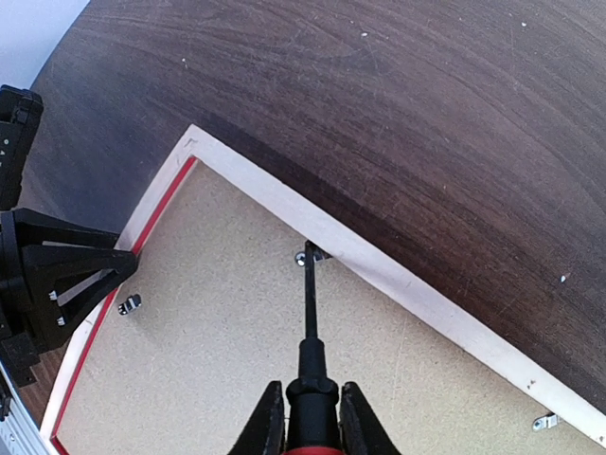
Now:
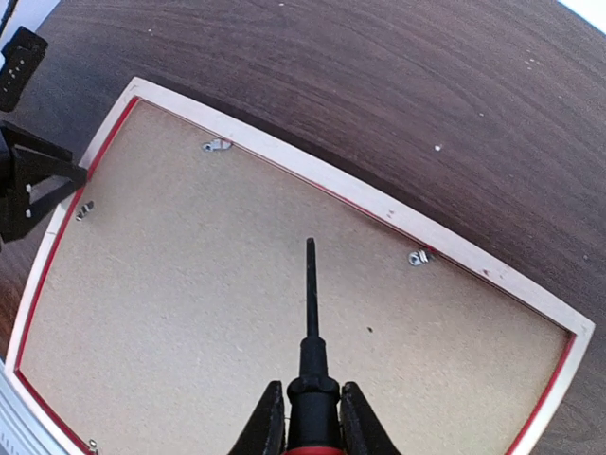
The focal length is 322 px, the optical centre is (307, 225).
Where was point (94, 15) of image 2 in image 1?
[117, 32]
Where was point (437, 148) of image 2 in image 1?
[563, 279]
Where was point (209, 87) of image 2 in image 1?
[267, 161]
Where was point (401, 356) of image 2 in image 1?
out of view
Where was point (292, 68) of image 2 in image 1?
[385, 143]
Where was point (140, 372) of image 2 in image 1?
out of view
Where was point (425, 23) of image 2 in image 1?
[555, 81]
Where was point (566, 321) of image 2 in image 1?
out of view
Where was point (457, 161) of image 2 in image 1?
[581, 296]
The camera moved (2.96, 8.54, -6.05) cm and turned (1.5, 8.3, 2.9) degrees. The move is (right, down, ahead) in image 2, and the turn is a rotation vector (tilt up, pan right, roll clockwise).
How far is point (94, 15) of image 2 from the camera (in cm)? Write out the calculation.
In image 1: (117, 32)
Lens distortion: too large to triangulate
Depth ≈ 29.2 cm
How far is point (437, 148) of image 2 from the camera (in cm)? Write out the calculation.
In image 1: (563, 279)
Lens distortion: too large to triangulate
Depth ≈ 22.2 cm
